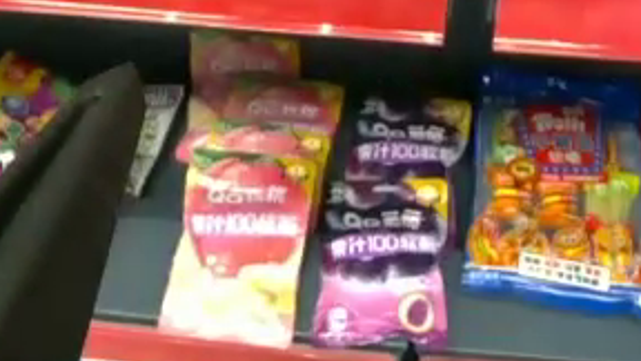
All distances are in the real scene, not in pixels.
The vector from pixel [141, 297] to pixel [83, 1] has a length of 391 mm.
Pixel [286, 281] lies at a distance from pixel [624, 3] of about 414 mm.
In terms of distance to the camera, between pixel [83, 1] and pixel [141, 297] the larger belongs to pixel [141, 297].
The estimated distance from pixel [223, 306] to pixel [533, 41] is 414 mm.
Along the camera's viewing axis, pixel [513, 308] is 604 mm out.
